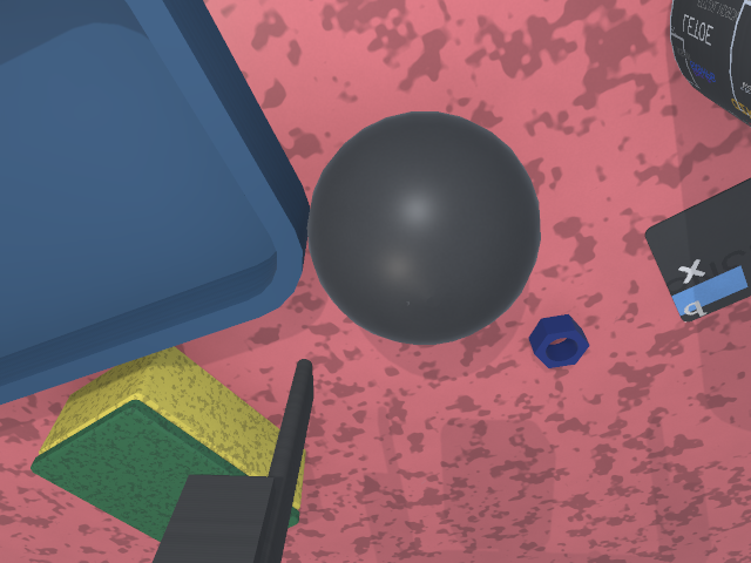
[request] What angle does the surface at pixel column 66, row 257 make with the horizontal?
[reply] 0°.
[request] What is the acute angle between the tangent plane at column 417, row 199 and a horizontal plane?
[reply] 47°.
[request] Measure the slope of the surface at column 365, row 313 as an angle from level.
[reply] 36°.
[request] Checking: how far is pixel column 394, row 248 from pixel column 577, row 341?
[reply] 123 millimetres.
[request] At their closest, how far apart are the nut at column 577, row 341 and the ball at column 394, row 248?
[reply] 53 millimetres.
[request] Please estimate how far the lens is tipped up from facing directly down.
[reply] 37°.
